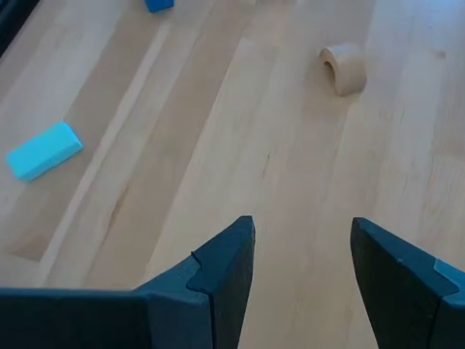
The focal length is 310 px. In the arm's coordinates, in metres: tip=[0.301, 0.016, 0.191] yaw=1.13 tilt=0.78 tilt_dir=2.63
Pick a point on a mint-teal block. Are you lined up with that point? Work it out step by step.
Mint-teal block: at (51, 146)
Spot straight below the gripper: (269, 287)
Error right in the image ≈ -0.214 m
Error up in the image ≈ 0.125 m
Image right, in the arm's axes = (cos(yaw), sin(yaw)) = (cos(1.13), sin(1.13)) = (0.427, 0.904)
Image up, in the arm's axes = (-sin(yaw), cos(yaw)) = (-0.904, 0.427)
Move = error right · image right + error up · image up = -0.214 · (0.427, 0.904) + 0.125 · (-0.904, 0.427) = (-0.204, -0.140) m
Goal = tip + move = (0.301, 0.016) + (-0.204, -0.140) = (0.097, -0.124) m
Length of the move = √((-0.204)² + (-0.140)²) = 0.247 m
Lined up (within 0.02 m)? 0.247 ≥ 0.02, so no
